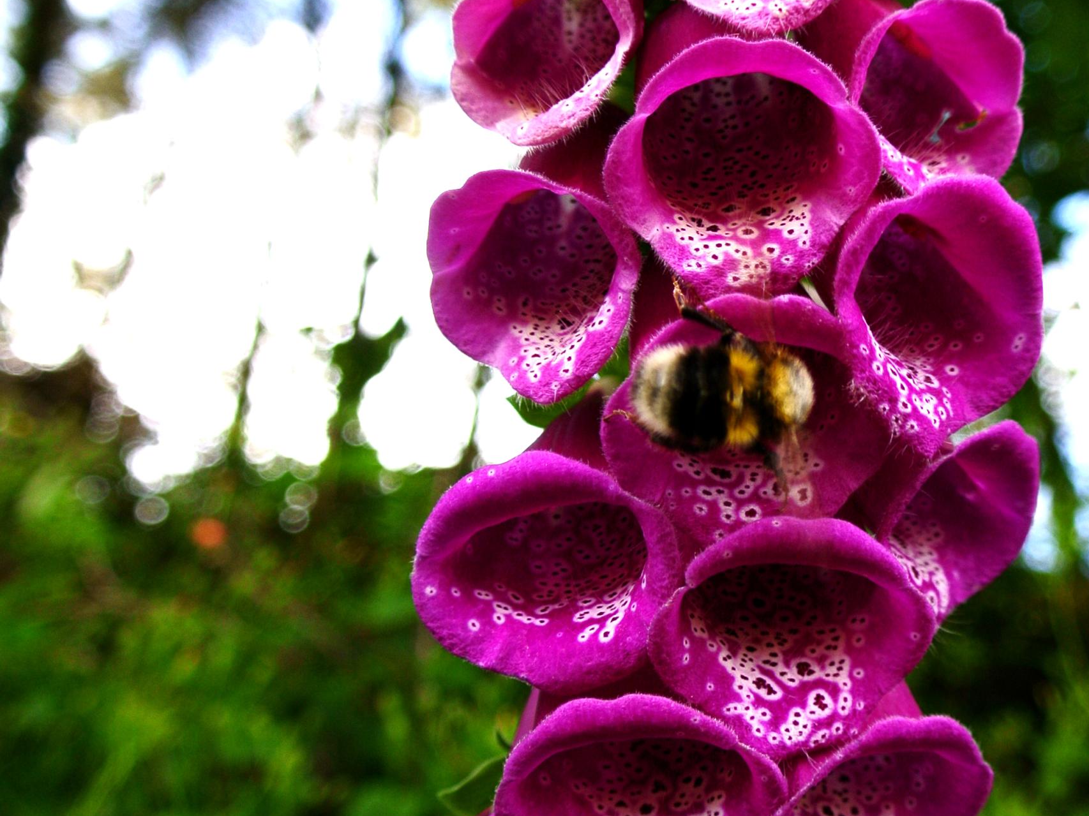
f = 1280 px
> How long is the bumblebee please (cm)?
1.9 cm
> So how far away from us is the purple flower tube at (638,795) in this picture (cm)?
13.0 cm
> need distance the purple flower tube at (638,795) to the bumblebee at (722,393)
I need it in cm.
4.2 cm
> Looking at this photo, what's the depth of the bumblebee (cm)?
13.2 cm
